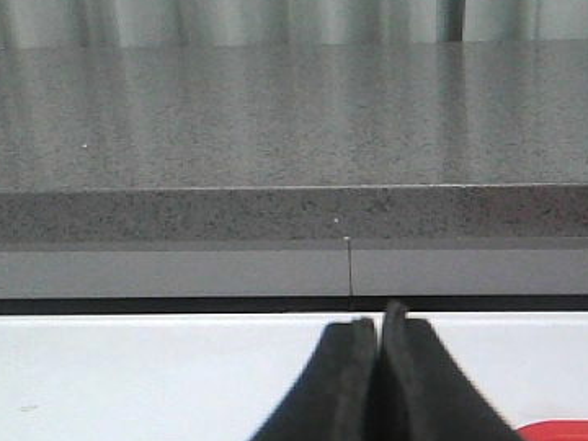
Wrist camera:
Question: Between the spot at pixel (93, 302) and the spot at pixel (363, 296), how far is it?
A. 0.391 metres B. 0.103 metres C. 0.053 metres D. 0.201 metres
Answer: D.

Question: Say how much deeper the spot at pixel (363, 296) sits than the spot at pixel (420, 420).
A. 0.230 metres B. 0.501 metres
Answer: B.

Question: Taking the spot at pixel (309, 327) as the reference, how far behind it is the spot at pixel (309, 23) in depth?
A. 0.939 metres B. 0.593 metres
Answer: B.

Question: quick q: the spot at pixel (296, 433) farther from cam than the spot at pixel (93, 302)?
A. No B. Yes
Answer: A.

Question: What distance separates the spot at pixel (296, 433) from the spot at pixel (309, 23)?
A. 1.118 metres B. 0.593 metres
Answer: A.

Question: Depth of the spot at pixel (89, 356) from the viewer?
A. 0.557 metres B. 1.023 metres
Answer: A.

Question: How much is the distance from the spot at pixel (89, 356) to the spot at pixel (420, 420)?
A. 0.697 metres B. 0.978 metres C. 0.497 metres
Answer: C.

